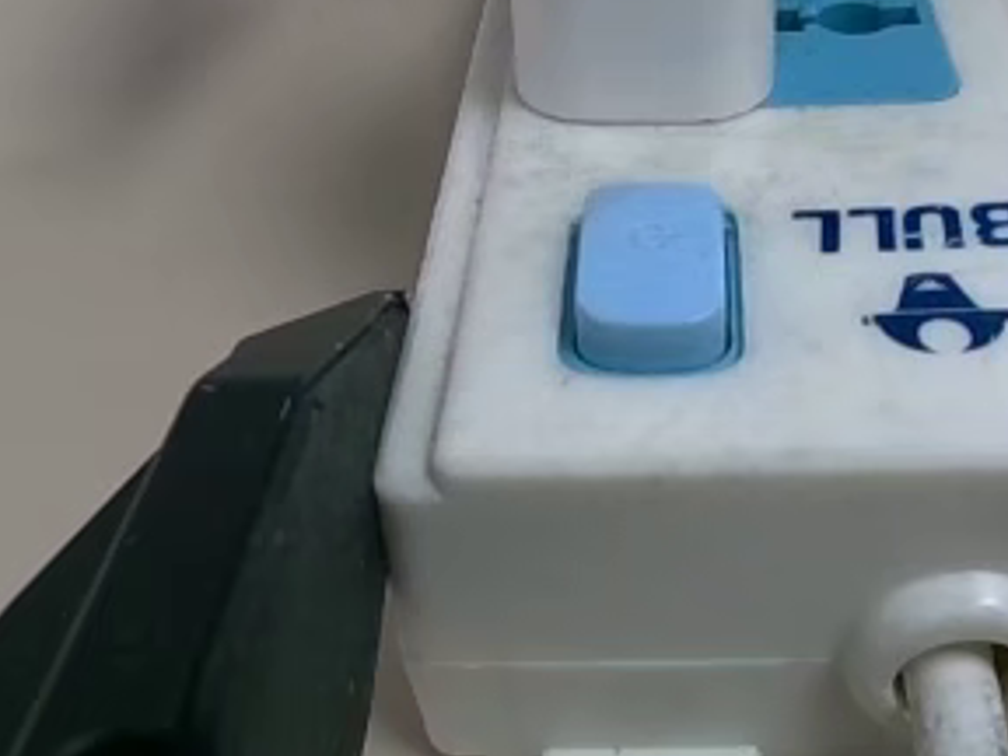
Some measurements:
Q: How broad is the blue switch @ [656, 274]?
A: roughly 1.2 cm
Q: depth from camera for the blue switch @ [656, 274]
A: Depth: 9.8 cm.
